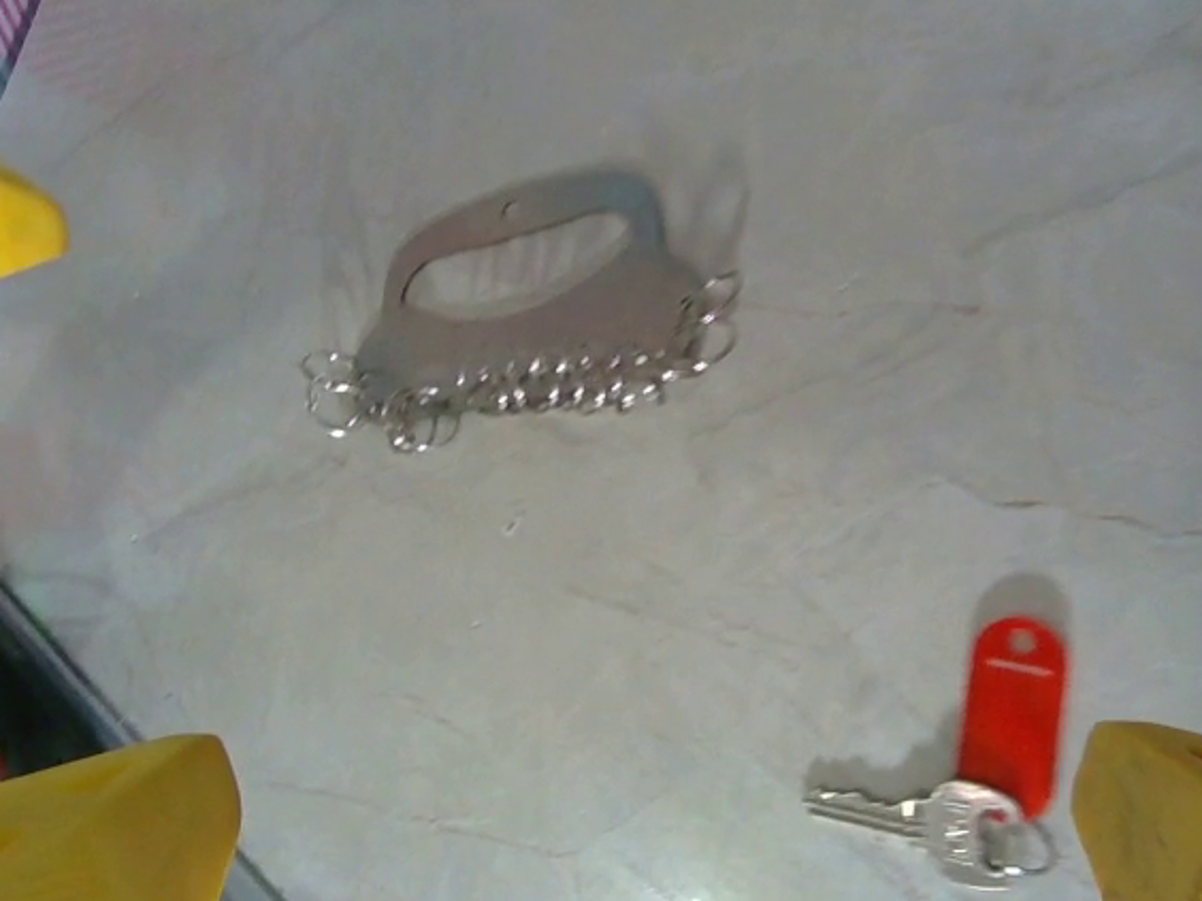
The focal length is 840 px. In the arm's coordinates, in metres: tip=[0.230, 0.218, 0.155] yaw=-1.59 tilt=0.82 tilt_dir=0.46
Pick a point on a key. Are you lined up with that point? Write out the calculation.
Key: at (1009, 716)
Going straight down, the gripper lands at: (897, 713)
Gap right in the image ≈ 0.028 m
Gap up in the image ≈ 0.000 m
Image right, in the arm's axes = (cos(yaw), sin(yaw)) = (cos(-1.59), sin(-1.59)) = (-0.019, -1.000)
Image up, in the arm's axes = (-sin(yaw), cos(yaw)) = (1.000, -0.019)
Move = gap right × image right + gap up × image up = 0.028 × (-0.019, -1.000) + 0.000 × (1.000, -0.019) = (-0.001, -0.028) m
Goal = tip + move = (0.230, 0.218) + (-0.001, -0.028) = (0.229, 0.190) m
Length of the move = √((-0.001)² + (-0.028)²) = 0.028 m
Lined up (within 0.02 m)? 0.028 ≥ 0.02, so no
